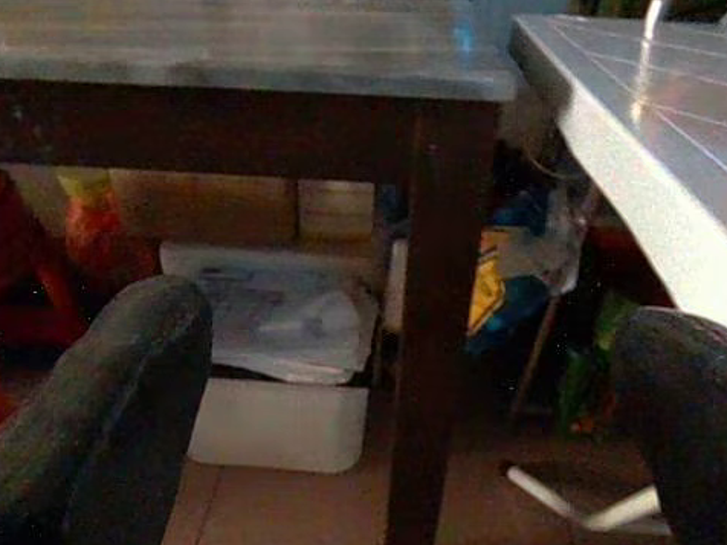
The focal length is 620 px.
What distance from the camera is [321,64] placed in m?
0.410

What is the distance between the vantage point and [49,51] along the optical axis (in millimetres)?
421

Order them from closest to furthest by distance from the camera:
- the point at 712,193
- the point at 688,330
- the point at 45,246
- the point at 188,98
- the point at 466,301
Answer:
the point at 688,330
the point at 712,193
the point at 188,98
the point at 466,301
the point at 45,246

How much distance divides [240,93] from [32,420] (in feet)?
1.265

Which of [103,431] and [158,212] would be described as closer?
[103,431]

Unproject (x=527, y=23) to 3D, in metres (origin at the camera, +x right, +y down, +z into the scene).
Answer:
(0.161, -0.245, 0.611)

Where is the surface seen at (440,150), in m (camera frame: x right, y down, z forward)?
(0.054, -0.087, 0.443)

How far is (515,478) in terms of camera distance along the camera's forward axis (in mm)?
975

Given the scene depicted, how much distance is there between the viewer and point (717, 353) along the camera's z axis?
7.6cm

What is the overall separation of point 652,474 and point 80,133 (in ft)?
1.510

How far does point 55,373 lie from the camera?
0.233 ft

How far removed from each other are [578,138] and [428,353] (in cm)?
23.8

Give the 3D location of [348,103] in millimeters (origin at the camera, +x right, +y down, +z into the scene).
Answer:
(-10, -114, 423)

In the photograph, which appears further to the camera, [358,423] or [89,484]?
[358,423]

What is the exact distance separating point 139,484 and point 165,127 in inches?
16.07

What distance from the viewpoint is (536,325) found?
107.3 cm

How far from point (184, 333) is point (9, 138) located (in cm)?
46.2

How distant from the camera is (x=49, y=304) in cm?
99.7

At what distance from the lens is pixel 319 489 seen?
3.210 feet

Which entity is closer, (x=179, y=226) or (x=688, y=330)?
(x=688, y=330)

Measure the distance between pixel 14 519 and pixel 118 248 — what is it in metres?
1.109

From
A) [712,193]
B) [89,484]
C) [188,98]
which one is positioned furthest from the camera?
[188,98]

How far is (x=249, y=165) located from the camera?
0.466 m
